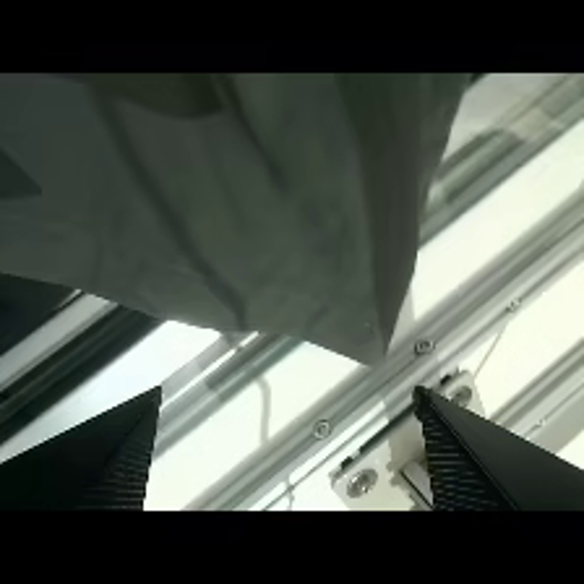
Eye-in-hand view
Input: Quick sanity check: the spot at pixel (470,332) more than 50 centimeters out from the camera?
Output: no
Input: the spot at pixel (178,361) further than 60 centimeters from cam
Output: no
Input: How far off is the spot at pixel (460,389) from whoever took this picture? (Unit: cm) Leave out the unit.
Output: 39
